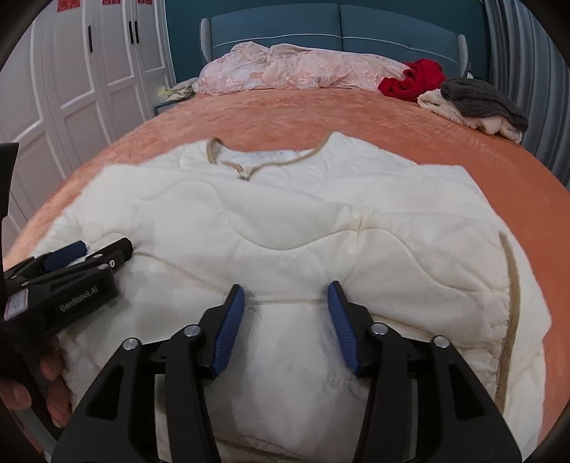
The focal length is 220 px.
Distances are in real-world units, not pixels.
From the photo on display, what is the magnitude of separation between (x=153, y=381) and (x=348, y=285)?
0.351ft

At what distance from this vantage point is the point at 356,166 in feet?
0.650

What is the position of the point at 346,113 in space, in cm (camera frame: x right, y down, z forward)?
(14.6, -28.0, 45.7)

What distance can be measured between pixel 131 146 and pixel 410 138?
0.658m

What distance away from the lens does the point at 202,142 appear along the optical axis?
0.286 metres

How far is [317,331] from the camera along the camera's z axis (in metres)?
0.100

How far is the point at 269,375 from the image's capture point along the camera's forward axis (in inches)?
3.34

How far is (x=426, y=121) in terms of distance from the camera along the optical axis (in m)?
0.460

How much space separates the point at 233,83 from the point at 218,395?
3.792ft

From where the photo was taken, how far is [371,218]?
0.123 metres

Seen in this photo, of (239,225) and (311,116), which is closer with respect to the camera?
(239,225)

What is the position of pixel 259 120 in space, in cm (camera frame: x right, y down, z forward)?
(-5.6, -24.4, 43.9)

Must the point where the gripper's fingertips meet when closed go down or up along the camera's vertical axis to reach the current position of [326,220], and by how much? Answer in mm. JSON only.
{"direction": "up", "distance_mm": 42}

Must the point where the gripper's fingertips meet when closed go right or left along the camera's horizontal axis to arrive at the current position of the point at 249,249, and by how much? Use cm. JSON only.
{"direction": "left", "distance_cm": 2.2}

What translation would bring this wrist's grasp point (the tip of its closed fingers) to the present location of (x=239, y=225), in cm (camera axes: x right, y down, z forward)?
(-2.9, -4.0, 0.4)

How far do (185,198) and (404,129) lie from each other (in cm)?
43.7

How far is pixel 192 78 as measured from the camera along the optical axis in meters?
1.225

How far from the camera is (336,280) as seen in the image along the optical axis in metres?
0.118

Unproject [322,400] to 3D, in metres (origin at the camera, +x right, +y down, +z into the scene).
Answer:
(0.016, 0.074, 0.073)

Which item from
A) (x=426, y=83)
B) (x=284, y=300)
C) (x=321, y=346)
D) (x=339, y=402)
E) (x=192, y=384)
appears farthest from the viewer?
(x=426, y=83)

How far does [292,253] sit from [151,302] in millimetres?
94

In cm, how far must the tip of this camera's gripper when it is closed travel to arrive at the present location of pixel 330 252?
3.5

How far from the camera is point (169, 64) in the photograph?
1282mm

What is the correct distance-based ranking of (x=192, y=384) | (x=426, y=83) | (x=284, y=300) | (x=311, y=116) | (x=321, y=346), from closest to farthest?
(x=192, y=384), (x=321, y=346), (x=284, y=300), (x=311, y=116), (x=426, y=83)

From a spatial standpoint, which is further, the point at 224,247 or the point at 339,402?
the point at 224,247

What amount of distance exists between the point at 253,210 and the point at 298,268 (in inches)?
1.76
